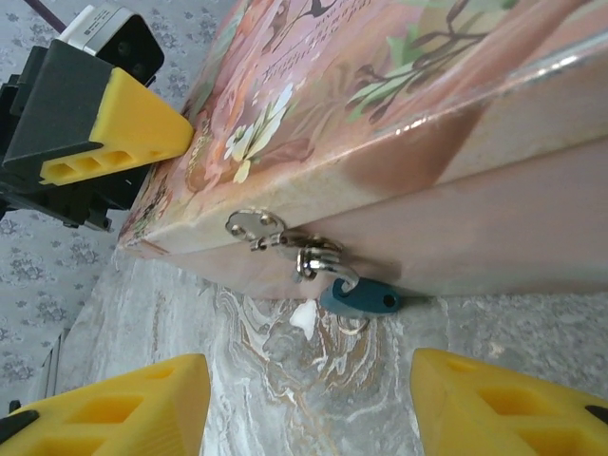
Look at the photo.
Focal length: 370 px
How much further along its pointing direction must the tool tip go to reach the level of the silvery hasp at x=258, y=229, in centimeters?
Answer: 2.4 cm
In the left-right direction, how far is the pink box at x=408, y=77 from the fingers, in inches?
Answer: 0.7 in right
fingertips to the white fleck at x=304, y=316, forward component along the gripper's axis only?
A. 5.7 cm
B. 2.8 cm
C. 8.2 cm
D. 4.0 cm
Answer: C
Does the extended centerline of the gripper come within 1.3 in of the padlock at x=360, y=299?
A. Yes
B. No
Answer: A
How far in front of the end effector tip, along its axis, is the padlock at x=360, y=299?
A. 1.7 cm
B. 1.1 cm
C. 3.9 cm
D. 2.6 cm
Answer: C
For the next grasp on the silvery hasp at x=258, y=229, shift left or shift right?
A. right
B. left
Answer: B
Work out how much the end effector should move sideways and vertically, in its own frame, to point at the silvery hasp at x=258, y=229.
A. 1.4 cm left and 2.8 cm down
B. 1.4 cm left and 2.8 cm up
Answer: B
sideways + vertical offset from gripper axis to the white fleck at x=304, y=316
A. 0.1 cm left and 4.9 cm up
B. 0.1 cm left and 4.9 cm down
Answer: B
